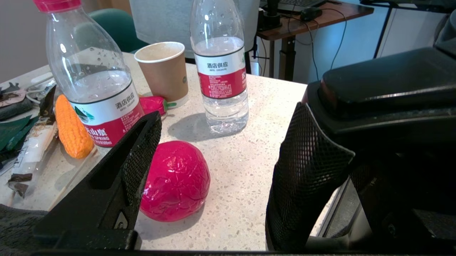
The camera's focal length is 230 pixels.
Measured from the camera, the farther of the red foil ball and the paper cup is the paper cup.
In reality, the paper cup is 6.6 cm wide.
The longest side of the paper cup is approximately 9.9 cm.
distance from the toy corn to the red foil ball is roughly 21.3 cm
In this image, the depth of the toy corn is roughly 32.0 cm.
